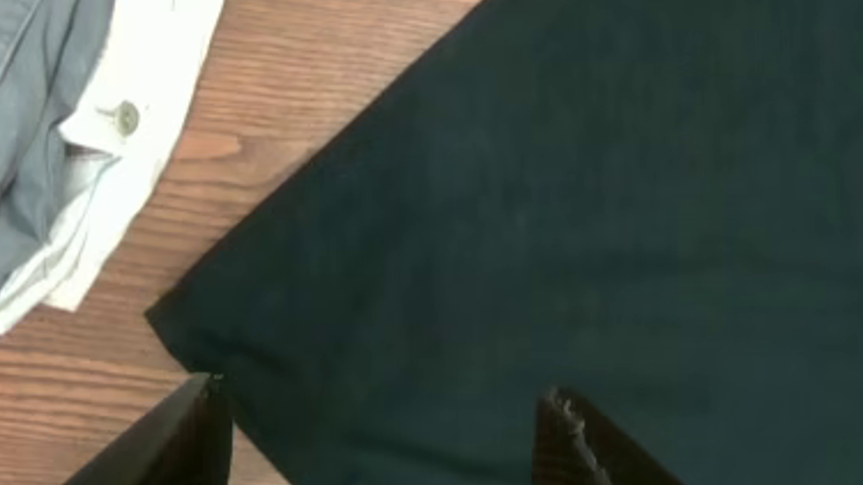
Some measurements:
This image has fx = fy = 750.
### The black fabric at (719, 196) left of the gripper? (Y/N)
N

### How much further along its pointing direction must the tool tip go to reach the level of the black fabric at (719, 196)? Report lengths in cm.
27.8 cm

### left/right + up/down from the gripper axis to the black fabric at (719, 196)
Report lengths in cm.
17.8 cm right, then 12.5 cm down

